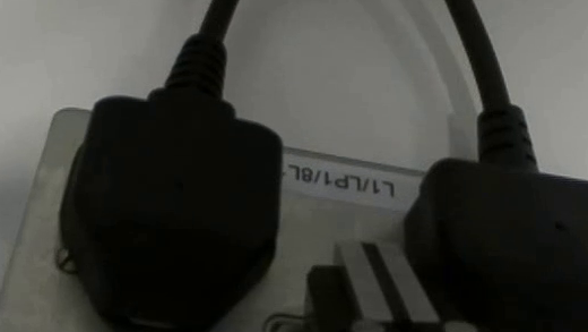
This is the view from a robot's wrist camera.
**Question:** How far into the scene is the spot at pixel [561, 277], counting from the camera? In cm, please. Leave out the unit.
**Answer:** 16.0

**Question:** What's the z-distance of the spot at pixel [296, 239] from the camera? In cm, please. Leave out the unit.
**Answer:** 18.3

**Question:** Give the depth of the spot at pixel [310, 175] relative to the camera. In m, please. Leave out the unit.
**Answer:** 0.196

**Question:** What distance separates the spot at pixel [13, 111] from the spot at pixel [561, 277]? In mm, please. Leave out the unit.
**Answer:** 131

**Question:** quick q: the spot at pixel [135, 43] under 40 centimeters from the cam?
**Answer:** Yes

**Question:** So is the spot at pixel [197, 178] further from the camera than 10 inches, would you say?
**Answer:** No

